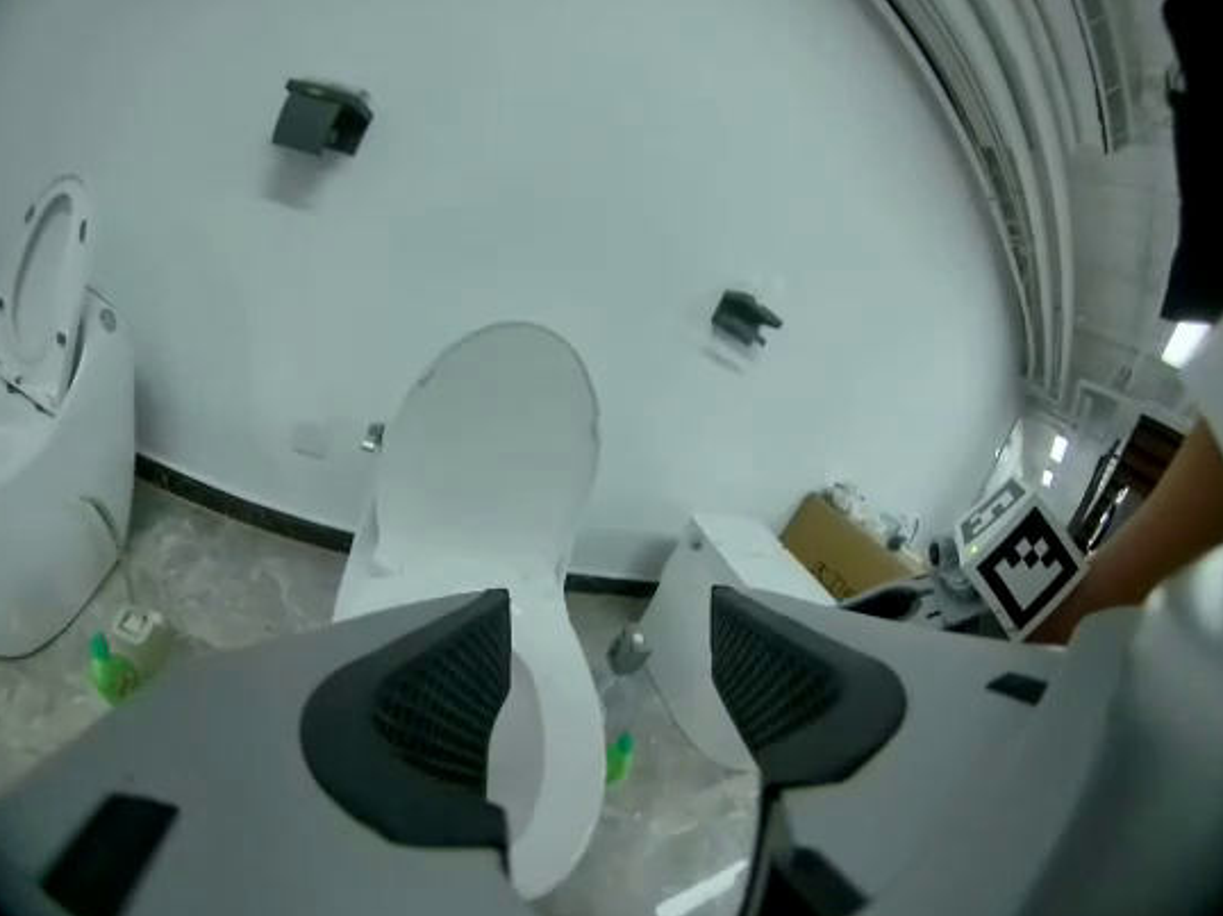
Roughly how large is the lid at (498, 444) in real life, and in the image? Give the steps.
Physical size ~ 34.7 cm
Opposite edges: (387, 431), (597, 457)
Apparent size = sqrt((597 - 387)**2 + (457 - 431)**2) = 212 px
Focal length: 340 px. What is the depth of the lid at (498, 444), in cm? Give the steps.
Depth = focal length * physical size / apparent size = 340 * 34.7 / 212 = 55.7 cm
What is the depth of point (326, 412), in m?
0.70
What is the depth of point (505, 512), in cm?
56.9
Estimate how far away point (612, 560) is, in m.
1.18
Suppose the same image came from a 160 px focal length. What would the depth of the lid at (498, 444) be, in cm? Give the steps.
Depth = focal length * physical size / apparent size = 160 * 34.7 / 212 = 26.2 cm
